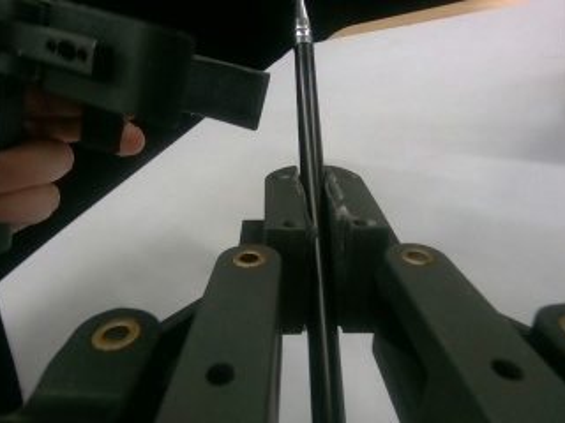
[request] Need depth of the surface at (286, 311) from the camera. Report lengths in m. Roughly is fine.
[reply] 0.08 m
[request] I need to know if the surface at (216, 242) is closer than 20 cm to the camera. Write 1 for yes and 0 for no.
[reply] 0
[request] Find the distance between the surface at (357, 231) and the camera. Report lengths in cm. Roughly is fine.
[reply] 8 cm
